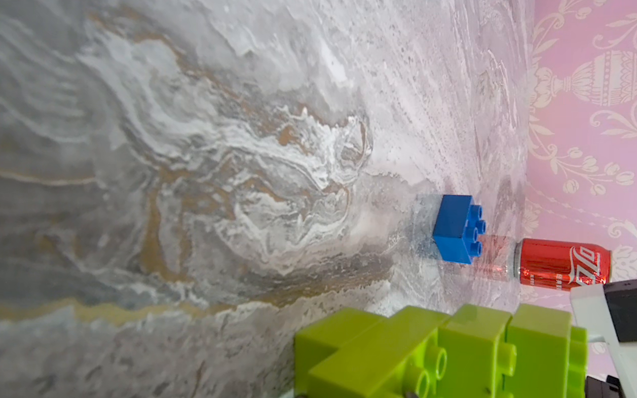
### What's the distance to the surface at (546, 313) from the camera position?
about 13.9cm

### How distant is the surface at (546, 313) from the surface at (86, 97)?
about 17.2cm

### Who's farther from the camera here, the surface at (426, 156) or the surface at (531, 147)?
the surface at (531, 147)

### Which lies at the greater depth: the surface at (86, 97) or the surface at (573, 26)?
the surface at (573, 26)

